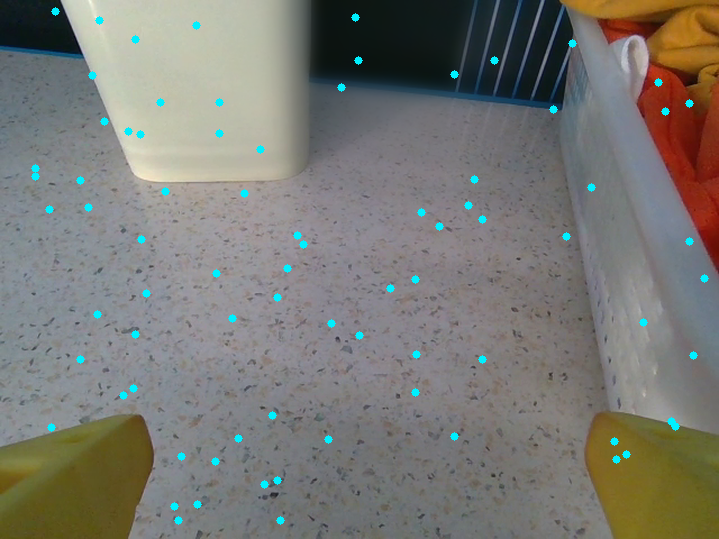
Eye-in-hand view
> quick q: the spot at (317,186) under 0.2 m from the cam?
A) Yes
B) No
B
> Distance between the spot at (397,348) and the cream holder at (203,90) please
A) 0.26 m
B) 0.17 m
B
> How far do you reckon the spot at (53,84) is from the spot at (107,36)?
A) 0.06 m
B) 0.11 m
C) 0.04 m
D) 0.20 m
D
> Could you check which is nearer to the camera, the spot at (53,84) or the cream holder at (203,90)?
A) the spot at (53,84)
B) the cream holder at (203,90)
B
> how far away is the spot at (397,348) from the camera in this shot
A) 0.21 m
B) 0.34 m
A
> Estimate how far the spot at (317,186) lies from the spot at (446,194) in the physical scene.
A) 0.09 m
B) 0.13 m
A
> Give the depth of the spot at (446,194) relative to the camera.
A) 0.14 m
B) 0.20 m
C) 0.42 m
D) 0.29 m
D
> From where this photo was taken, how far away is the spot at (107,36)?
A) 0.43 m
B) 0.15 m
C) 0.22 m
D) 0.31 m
C
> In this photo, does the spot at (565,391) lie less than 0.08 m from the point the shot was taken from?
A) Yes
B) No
B
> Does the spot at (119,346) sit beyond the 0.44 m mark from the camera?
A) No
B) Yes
A
